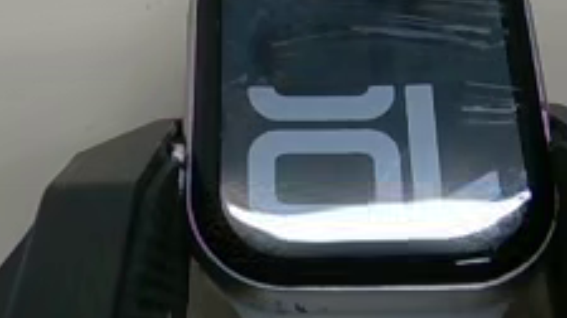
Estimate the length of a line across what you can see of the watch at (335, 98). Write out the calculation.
Actual size ≈ 3.3 cm
Opposite edges: (186, 104), (539, 92)
Size in pixels = √((539 − 186)² + (104 − 92)²) = 353 px
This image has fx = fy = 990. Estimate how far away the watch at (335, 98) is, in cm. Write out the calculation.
Depth = focal length × actual size ÷ size in pixels = 990 × 3.3 ÷ 353 = 9.3 cm
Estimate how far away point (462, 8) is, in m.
0.10
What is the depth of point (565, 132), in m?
0.09
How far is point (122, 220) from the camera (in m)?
0.08
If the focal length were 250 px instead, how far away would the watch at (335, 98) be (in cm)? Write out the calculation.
Depth = focal length × actual size ÷ size in pixels = 250 × 3.3 ÷ 353 = 2.3 cm
